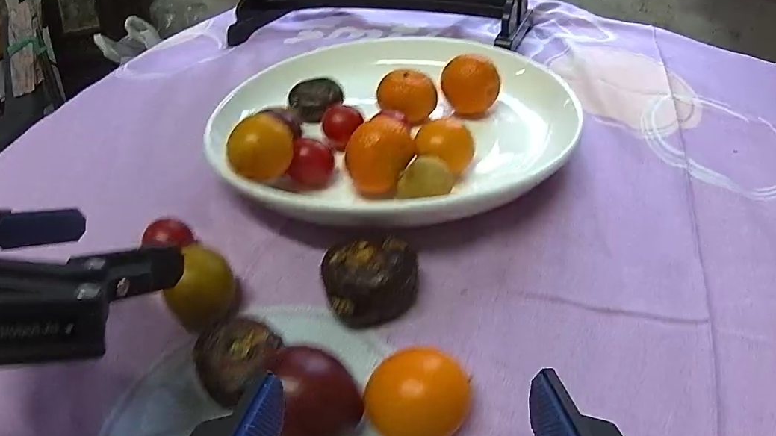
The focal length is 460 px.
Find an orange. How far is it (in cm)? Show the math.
Position in the image: (420, 393)
Edges: (381, 434), (455, 361)
Apparent size = √((455 - 381)² + (434 - 361)²) = 104 px
Actual size ≈ 3.7 cm
Distance = focal length × actual size / apparent size = 460 × 3.7 / 104 = 16.4 cm
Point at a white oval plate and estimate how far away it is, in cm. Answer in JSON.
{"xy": [527, 134], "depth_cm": 30.6}
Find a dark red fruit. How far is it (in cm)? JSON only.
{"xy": [324, 403], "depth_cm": 15.0}
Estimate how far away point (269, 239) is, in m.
0.251
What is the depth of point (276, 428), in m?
0.113
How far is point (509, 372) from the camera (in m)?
0.190
